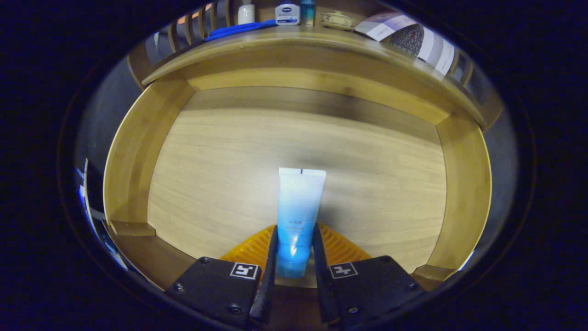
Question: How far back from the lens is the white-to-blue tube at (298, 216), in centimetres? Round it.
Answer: 12 centimetres

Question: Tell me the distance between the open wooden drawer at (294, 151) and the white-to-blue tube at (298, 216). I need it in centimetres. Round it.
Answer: 9 centimetres

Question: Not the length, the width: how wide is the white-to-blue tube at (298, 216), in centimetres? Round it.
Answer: 3 centimetres

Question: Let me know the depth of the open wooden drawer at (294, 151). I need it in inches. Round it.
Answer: 7 inches

